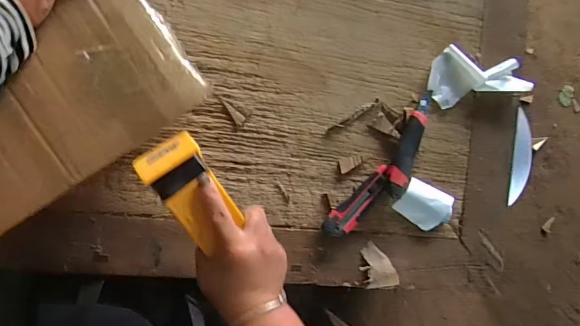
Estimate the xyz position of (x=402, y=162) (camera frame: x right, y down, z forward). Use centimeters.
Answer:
(17.2, -0.1, 62.1)

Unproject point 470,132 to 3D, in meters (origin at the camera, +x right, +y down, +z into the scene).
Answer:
(0.293, -0.049, 0.656)

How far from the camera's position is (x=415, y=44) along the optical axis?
2.078 feet

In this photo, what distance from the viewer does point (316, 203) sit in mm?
625

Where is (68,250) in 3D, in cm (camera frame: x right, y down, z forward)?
(-30.7, 12.0, 55.9)

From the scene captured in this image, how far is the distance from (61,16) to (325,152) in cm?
38.1

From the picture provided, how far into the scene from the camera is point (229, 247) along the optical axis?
40.5cm

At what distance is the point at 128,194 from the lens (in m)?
0.578

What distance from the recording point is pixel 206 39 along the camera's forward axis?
0.586 meters

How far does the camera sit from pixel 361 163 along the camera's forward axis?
0.627 metres

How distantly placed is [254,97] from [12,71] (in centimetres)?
30.3

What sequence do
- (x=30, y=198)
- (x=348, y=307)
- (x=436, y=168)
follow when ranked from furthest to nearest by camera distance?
1. (x=348, y=307)
2. (x=436, y=168)
3. (x=30, y=198)

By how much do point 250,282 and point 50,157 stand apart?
230mm

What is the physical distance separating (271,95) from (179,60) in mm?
208

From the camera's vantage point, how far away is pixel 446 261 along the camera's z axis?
0.662 meters

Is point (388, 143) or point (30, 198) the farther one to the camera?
point (388, 143)

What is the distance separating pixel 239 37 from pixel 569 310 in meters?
1.601

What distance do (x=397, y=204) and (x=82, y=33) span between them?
19.02 inches

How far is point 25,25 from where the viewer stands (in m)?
0.373

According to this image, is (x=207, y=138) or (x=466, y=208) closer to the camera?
(x=207, y=138)

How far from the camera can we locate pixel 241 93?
23.48 inches

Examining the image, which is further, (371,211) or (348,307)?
(348,307)

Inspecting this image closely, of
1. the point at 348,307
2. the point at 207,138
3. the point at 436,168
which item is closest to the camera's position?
the point at 207,138
